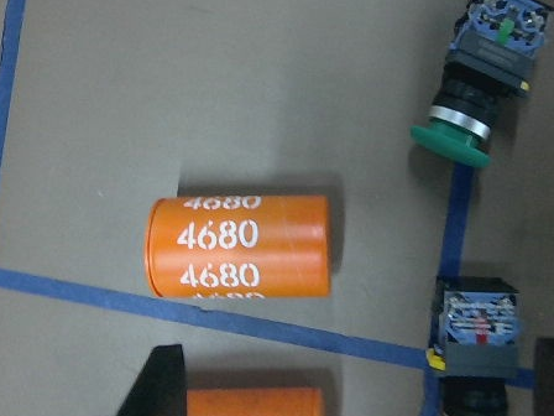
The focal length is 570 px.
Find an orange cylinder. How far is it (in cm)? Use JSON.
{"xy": [252, 245], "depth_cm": 24.9}
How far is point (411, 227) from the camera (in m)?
0.288
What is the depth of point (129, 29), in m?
0.294
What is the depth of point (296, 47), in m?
0.289
